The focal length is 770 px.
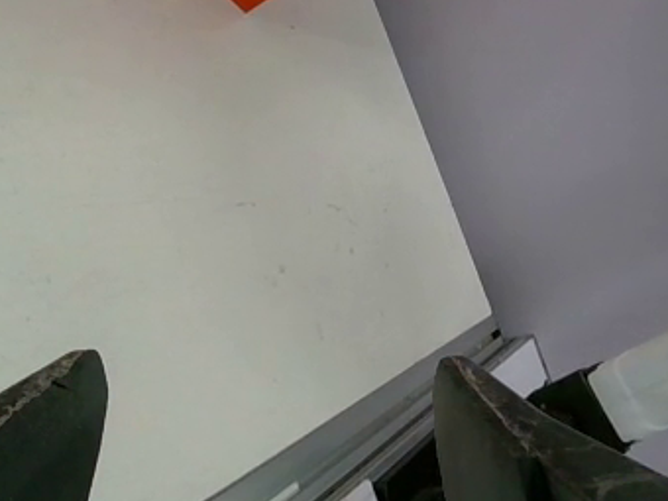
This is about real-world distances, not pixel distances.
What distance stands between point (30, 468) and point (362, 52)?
2.257 feet

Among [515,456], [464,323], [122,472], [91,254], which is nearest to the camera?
[515,456]

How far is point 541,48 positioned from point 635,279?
25.6 cm

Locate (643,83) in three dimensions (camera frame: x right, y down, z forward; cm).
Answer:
(29.9, -16.1, 76.9)

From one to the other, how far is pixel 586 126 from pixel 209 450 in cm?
55.2

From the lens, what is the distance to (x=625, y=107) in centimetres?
78.0

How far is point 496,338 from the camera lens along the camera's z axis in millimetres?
833

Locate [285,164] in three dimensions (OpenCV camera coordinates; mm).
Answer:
(-36, -64, 577)

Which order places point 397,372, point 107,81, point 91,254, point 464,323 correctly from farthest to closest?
point 464,323, point 397,372, point 107,81, point 91,254

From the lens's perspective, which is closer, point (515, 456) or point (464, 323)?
point (515, 456)

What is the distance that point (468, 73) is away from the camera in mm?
845

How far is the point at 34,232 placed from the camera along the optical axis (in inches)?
14.57

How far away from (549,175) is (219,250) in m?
0.460

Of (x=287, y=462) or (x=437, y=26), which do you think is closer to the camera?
(x=287, y=462)

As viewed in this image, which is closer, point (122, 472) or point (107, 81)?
point (122, 472)

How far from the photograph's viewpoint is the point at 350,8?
0.763 meters

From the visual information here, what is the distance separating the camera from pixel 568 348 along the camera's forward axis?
84.4 centimetres

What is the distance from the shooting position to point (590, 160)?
0.802 m

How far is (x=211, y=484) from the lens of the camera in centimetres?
41.1

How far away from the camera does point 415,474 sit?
57.6 cm

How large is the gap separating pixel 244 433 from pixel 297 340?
9.0 cm

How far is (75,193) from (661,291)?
611mm

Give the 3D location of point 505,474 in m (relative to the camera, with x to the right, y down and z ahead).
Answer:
(0.022, 0.028, 0.098)
